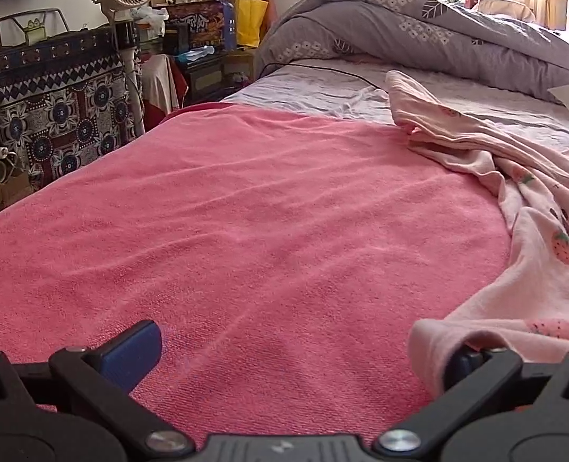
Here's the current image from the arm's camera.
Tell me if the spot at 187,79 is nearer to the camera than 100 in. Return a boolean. true
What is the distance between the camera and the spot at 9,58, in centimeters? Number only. 90.9
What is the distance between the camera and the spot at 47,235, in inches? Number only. 9.8
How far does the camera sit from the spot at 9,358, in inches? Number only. 6.3
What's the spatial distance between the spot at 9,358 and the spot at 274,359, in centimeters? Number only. 13.8
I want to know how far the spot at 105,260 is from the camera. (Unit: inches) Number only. 9.3
